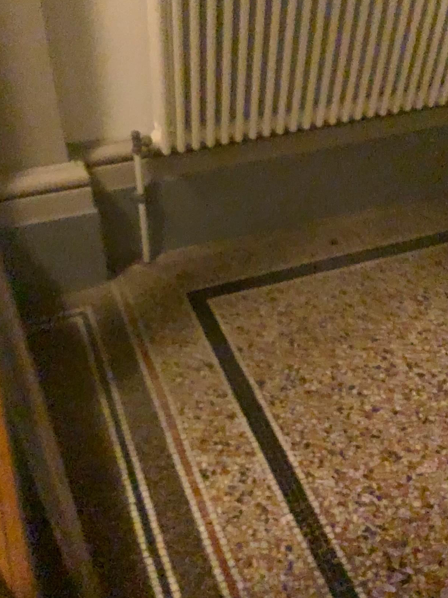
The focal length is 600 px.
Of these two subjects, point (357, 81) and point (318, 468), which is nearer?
point (318, 468)

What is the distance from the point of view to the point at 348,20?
1.67 meters

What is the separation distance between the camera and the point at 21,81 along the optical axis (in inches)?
58.2

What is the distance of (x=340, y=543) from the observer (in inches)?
53.4

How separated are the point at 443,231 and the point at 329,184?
0.47 m

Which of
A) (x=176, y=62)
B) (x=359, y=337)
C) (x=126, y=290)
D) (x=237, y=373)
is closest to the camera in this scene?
(x=176, y=62)

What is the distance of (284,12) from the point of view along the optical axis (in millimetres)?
1590

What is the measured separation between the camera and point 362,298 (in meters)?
1.94

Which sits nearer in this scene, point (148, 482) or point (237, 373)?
point (148, 482)

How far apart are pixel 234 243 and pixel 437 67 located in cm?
88

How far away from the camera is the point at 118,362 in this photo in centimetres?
172

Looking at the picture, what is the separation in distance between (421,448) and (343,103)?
41.4 inches

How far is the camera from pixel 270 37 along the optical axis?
162 centimetres

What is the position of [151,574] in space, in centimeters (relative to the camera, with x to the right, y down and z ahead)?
(-15, 58, 130)

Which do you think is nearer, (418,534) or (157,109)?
(418,534)

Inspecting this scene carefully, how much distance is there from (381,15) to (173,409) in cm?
126

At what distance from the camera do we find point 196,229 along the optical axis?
205 cm

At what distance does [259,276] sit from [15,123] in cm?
89

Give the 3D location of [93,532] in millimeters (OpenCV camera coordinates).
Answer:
(-291, 517, 1347)

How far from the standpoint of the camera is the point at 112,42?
1598mm

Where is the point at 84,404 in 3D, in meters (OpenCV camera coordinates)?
(-0.37, 0.28, 1.60)

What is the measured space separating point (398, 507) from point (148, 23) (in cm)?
139

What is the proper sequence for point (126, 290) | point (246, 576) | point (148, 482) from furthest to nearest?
point (126, 290) > point (148, 482) > point (246, 576)
